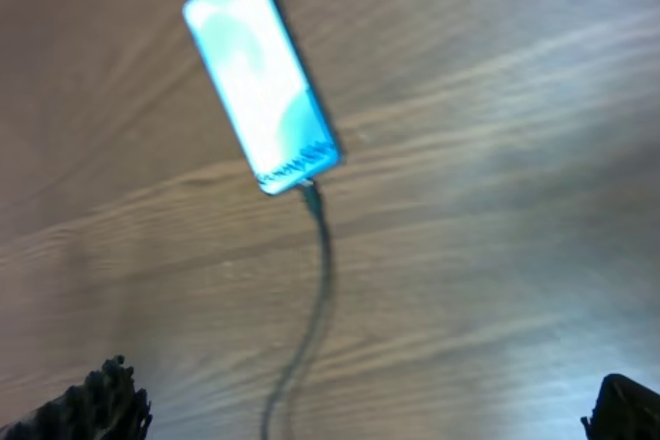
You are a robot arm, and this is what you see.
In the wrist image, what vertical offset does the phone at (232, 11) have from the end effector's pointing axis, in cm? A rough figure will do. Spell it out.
Up by eight centimetres.

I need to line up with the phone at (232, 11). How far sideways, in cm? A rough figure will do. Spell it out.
Left by ten centimetres.

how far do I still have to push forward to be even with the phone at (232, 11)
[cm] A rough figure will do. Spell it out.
Twenty-nine centimetres.

